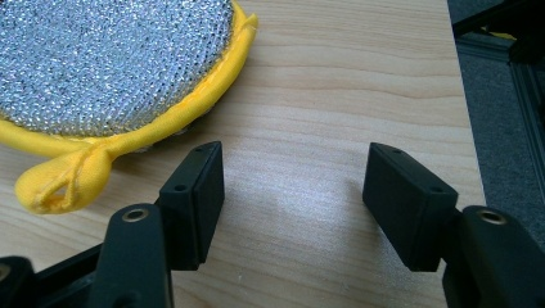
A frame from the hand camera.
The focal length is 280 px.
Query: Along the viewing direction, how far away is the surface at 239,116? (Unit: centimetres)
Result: ~12.6 centimeters
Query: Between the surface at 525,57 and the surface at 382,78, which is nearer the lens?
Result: The surface at 382,78
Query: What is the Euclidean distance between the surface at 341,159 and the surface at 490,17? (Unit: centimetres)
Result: ~110.2 centimeters
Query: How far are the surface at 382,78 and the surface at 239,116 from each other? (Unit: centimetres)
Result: ~7.3 centimeters
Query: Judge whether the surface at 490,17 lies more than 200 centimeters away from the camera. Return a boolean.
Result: False
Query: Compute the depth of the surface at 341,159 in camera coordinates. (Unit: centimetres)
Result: ~11.6 centimeters
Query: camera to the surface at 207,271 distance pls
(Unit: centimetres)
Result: ~9.5 centimeters
